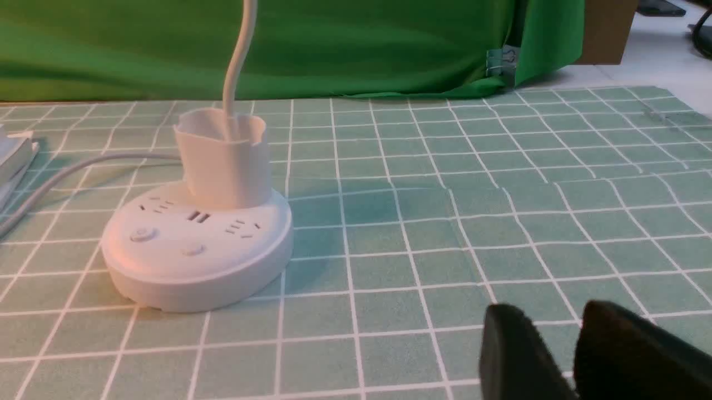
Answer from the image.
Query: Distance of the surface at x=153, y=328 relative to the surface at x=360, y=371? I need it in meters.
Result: About 0.135 meters, straight-line.
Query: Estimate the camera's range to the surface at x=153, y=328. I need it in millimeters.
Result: Close to 321 millimeters.
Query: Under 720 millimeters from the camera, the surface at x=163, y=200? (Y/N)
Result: Y
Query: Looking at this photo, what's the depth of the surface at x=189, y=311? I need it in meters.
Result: Roughly 0.331 meters from the viewpoint.
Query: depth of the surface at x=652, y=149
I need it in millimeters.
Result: Around 518 millimeters.
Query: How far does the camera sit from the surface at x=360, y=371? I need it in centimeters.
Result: Maybe 29.4 centimeters.
